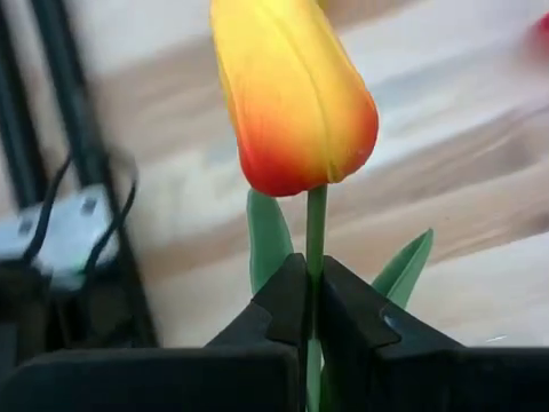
The yellow-orange tulip seen at (291, 97) — depth?
Answer:
8.1cm.
what is distance of pixel (334, 203) to the camera
Answer:
27.1cm.
Do you think pixel (144, 363) or pixel (272, 42) is closer to the camera?
Answer:
Pixel (144, 363).
how far the yellow-orange tulip seen at (291, 97) from pixel (144, 363)
Answer:
6.2cm.
From where this photo was taken, how far away is pixel (509, 30)?
Answer:
25.8cm.
What is the Euclidean distance between pixel (478, 52) and pixel (509, 30)?
Answer:
2.5cm.
How far from the camera would you say pixel (299, 277) is?
Answer:
8.8cm.
Next, the distance between pixel (341, 40) and pixel (272, 42).
Answer:
21.8cm.
